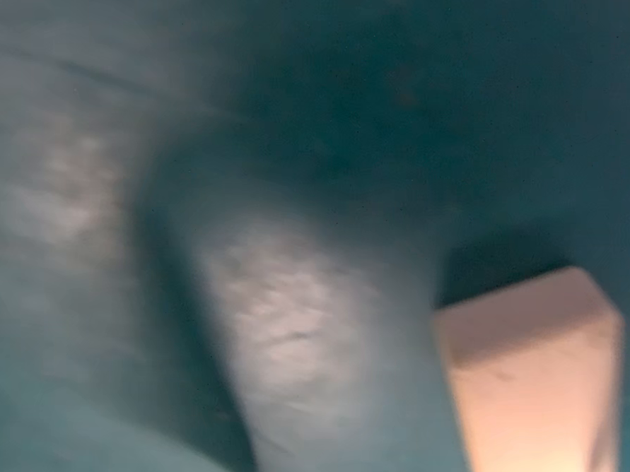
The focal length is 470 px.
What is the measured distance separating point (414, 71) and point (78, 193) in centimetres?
4.6

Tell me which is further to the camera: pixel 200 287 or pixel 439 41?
pixel 200 287

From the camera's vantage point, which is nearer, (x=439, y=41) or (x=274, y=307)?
(x=439, y=41)

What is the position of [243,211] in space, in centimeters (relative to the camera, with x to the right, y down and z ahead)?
(-0.9, -0.3, 7.2)

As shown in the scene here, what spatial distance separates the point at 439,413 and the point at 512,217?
0.045 m

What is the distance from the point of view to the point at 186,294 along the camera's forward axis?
79 mm

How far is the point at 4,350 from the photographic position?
85 mm

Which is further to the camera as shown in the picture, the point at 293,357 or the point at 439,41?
the point at 293,357

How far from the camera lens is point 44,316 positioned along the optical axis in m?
0.081

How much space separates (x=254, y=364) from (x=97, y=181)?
38 mm

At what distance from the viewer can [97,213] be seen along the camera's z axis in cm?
7.2

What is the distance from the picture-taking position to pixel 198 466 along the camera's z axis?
0.102m

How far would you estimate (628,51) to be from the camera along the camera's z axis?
0.058 meters

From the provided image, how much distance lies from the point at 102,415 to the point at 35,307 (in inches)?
0.92

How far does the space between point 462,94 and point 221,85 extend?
0.102 feet

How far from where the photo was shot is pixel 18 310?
0.264 ft

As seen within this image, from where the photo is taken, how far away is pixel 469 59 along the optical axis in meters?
0.059

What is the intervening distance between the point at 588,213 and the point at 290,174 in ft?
0.161

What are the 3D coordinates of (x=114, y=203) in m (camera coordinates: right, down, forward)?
(-0.025, -0.004, 0.071)

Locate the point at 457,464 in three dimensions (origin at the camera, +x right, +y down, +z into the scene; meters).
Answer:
(0.033, 0.049, 0.108)

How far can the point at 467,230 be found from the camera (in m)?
0.073
